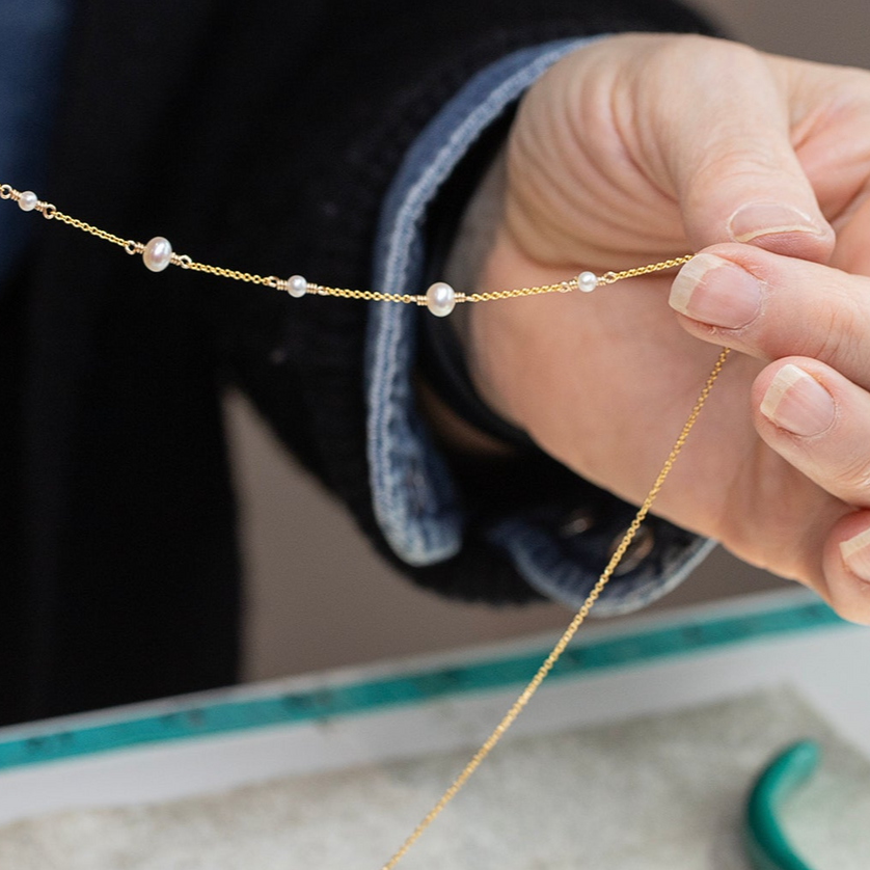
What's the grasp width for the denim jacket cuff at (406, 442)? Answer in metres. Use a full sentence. A grasp on the denim jacket cuff at (406, 442) requires a jaw opening of about 0.088 m.
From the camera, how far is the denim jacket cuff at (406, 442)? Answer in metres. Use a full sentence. The camera is separated from the denim jacket cuff at (406, 442) by 0.415 m.
